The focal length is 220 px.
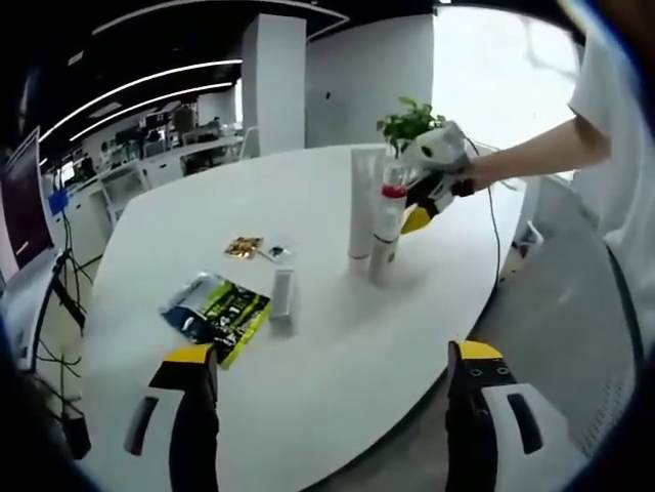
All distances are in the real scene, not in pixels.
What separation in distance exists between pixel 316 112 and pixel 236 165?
9.494 ft

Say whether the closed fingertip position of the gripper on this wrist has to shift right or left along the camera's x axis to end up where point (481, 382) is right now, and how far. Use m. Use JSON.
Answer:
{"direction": "right", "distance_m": 0.061}

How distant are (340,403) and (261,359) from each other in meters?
0.102

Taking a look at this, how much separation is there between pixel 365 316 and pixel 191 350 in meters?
0.227

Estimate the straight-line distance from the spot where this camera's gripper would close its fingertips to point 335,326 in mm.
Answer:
146

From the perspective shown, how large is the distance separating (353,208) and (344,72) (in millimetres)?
3364

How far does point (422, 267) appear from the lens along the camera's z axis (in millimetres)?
357

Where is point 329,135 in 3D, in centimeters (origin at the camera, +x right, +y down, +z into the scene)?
(-5.0, -180.0, 323.4)

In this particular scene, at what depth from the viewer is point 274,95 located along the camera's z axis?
2309 mm

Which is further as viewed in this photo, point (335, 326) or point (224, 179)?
point (224, 179)

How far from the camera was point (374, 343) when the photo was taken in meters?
0.239

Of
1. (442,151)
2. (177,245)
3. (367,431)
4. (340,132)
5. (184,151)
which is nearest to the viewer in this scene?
(367,431)

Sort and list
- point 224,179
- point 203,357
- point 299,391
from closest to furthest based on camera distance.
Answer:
1. point 203,357
2. point 299,391
3. point 224,179

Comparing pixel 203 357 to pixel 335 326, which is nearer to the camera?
pixel 203 357

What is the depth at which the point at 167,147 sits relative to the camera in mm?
2737

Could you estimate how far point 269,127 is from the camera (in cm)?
252.5

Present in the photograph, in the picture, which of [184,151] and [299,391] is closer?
[299,391]

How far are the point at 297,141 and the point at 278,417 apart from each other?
3246 millimetres

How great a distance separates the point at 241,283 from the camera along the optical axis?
1.041 feet

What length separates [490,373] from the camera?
6.0 cm

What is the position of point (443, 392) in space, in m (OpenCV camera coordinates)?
(0.125, 0.163, 0.178)

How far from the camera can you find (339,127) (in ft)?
9.941

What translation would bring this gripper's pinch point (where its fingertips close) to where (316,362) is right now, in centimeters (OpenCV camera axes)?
(-1.5, 8.0, 9.4)

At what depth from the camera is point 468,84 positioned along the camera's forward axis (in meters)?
1.492

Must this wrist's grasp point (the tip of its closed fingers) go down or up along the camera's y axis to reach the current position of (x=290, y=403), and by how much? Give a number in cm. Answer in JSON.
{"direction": "down", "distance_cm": 11.0}

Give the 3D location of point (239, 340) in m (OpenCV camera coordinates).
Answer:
(-0.114, 0.117, 0.233)

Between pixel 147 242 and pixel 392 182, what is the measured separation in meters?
0.574
